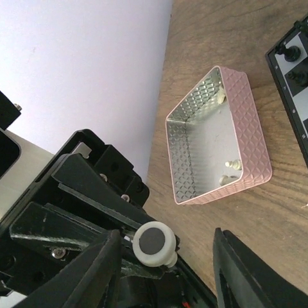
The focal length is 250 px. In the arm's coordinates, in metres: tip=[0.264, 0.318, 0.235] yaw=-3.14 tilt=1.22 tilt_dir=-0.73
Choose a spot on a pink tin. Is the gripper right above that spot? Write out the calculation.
Pink tin: at (215, 137)
Where the gripper would land: (167, 244)
Gap right in the picture ≈ -0.235 m (as if seen from straight overhead; perspective puts the point's pixel right of the landing spot)
Gap up in the picture ≈ 0.139 m
Picture right, in the arm's axes = (cos(yaw), sin(yaw)) = (cos(-3.14), sin(-3.14)) = (-1.000, -0.002)
Picture up, in the arm's axes = (-sin(yaw), cos(yaw)) = (0.002, -1.000)
Move = gap right · picture right + gap up · picture up = -0.235 · (-1.000, -0.002) + 0.139 · (0.002, -1.000) = (0.235, -0.139) m
Goal = tip + move = (0.264, 0.318) + (0.235, -0.139) = (0.499, 0.179) m
Distance to move = √(0.235² + (-0.139)²) = 0.273 m
Lined up (within 0.02 m)? 0.273 ≥ 0.02, so no
